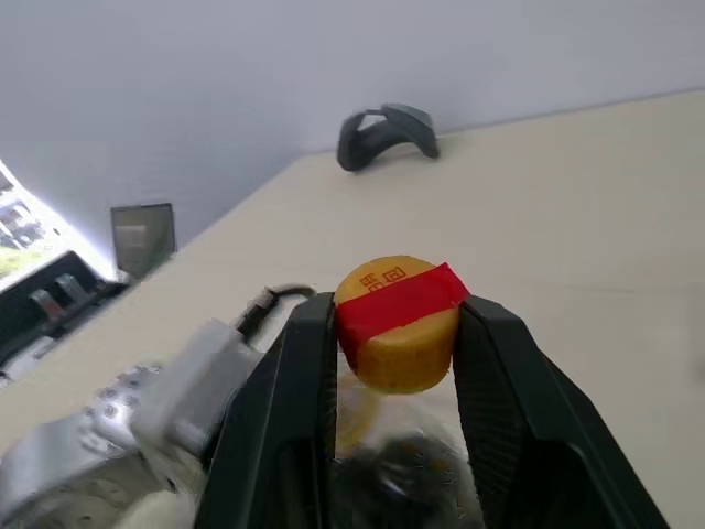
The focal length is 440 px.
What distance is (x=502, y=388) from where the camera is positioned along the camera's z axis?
0.220ft

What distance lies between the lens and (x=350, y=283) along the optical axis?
0.323ft

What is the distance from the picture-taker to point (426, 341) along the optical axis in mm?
84

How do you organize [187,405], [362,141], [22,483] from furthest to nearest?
1. [362,141]
2. [22,483]
3. [187,405]

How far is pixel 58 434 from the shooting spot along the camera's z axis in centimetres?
22.6

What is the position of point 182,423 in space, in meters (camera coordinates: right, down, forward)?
(-0.057, 0.055, 0.147)

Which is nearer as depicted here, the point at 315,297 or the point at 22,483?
the point at 315,297

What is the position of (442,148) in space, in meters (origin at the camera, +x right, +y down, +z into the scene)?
(0.139, -0.172, 0.654)

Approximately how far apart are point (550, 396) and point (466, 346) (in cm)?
2.3

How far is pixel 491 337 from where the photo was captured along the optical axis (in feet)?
0.243

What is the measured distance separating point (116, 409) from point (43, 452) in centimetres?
3.8

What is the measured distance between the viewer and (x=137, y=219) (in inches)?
36.59

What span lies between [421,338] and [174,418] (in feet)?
0.336

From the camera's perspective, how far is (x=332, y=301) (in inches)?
3.60

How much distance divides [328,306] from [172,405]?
0.090 m

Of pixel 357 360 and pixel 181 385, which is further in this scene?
pixel 181 385

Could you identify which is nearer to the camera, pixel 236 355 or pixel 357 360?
pixel 357 360

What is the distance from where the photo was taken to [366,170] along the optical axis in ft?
2.309

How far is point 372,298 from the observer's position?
9.4 centimetres

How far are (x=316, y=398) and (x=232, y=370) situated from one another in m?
0.107

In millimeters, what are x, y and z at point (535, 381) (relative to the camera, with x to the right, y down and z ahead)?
(28, 18, 66)

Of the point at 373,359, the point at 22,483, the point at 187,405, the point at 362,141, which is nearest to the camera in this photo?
the point at 373,359

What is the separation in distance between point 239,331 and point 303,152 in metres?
0.745
